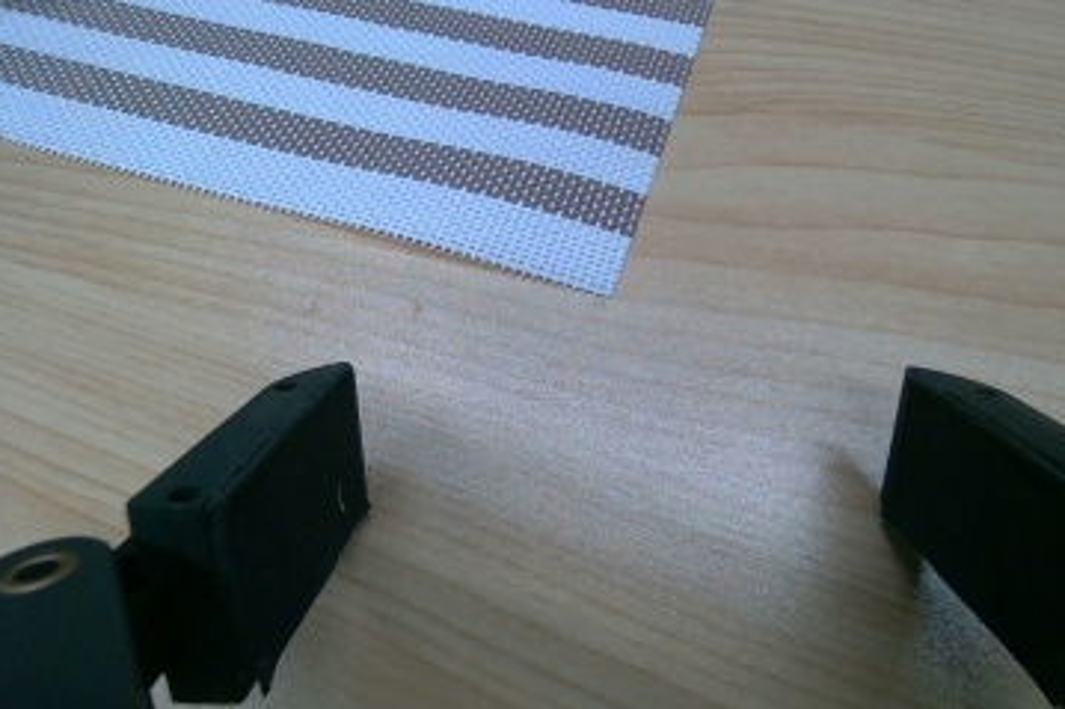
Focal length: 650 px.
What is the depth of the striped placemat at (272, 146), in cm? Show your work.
Real size ≈ 13.4 cm
Edge pixels: (34, 146), (660, 146)
Size in pixels = 660 - 34 = 626 px
Distance = focal length × real size / size in pixels = 650 × 13.4 / 626 = 13.9 cm
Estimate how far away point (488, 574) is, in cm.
9.6
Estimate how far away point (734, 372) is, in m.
0.112
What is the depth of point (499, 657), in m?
0.091
